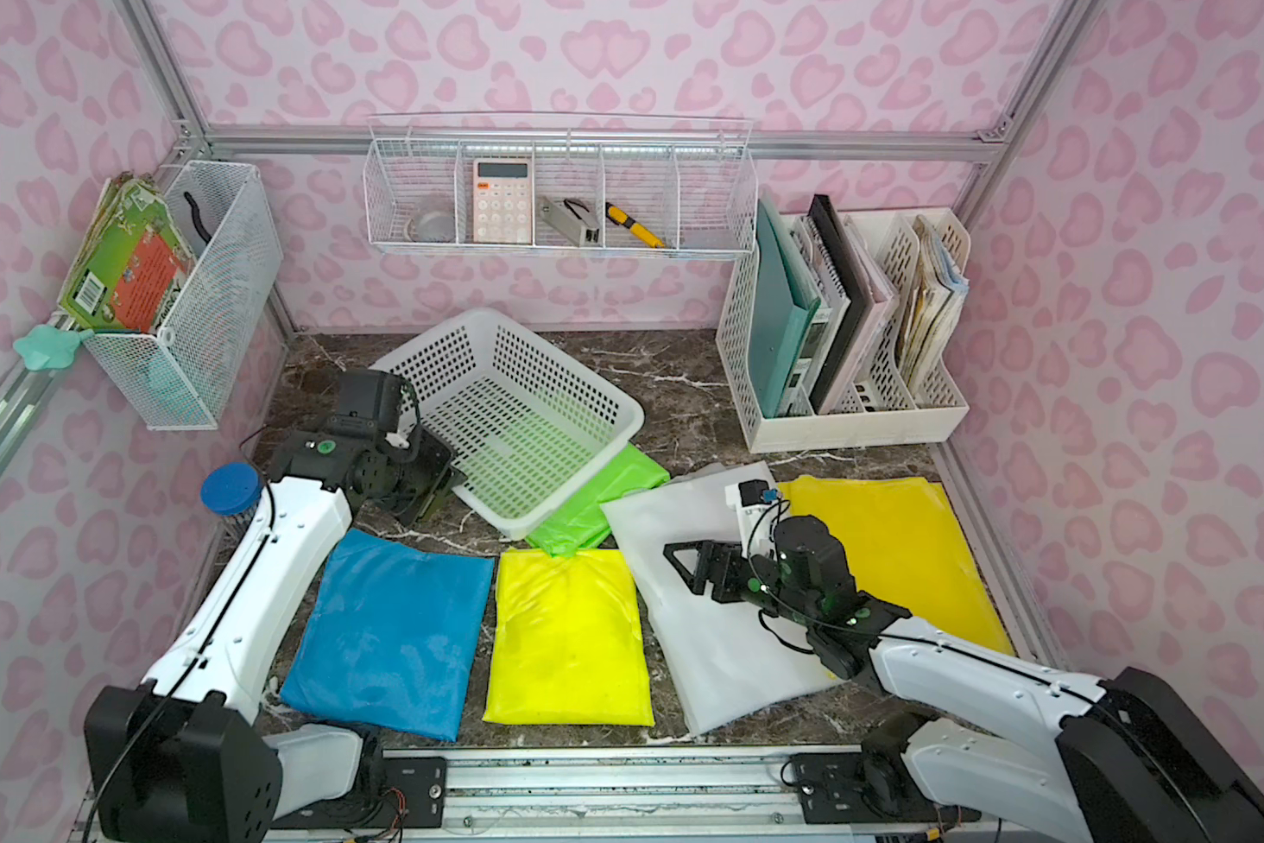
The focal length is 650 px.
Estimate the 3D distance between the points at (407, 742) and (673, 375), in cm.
70.0
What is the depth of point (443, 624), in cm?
85.2
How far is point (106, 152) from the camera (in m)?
0.80
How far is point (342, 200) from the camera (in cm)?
107.0
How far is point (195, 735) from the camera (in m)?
0.39
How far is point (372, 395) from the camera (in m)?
0.62
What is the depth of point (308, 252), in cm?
115.2
